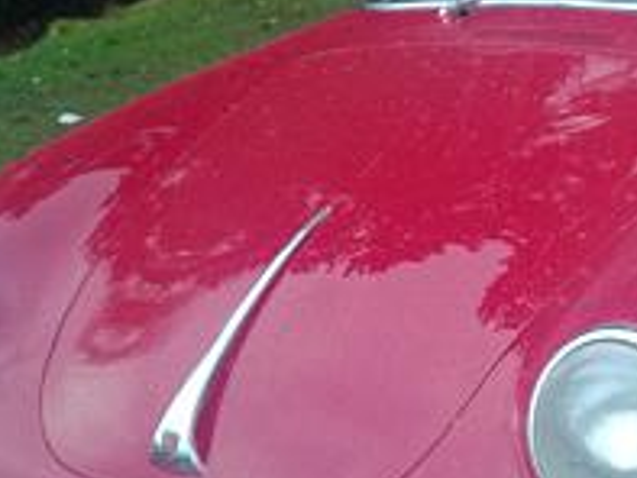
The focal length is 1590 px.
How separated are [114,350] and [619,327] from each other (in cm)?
86

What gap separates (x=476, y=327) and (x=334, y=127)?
2.65 feet

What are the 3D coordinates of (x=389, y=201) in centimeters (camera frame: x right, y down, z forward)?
(12, -6, 279)

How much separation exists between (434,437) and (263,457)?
0.26m

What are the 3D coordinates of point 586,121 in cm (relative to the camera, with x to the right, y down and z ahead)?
(50, -22, 296)

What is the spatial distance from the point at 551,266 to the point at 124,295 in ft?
2.41

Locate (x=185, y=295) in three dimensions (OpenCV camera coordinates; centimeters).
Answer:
(-21, 9, 268)

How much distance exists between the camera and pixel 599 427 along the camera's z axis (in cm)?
218

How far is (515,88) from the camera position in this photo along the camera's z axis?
315 cm

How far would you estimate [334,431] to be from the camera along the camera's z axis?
2394 mm

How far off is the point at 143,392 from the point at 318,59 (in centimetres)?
126

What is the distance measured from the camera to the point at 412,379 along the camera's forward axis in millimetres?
2412

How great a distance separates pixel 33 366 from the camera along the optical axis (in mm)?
2714

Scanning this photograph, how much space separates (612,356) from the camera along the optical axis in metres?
2.21

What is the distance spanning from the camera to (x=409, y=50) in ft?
11.5

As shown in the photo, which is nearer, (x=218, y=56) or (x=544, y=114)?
(x=544, y=114)

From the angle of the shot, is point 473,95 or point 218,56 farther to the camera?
point 218,56

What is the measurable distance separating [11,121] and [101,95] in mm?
442

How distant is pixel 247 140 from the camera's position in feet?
10.4

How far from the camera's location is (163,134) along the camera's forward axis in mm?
3318
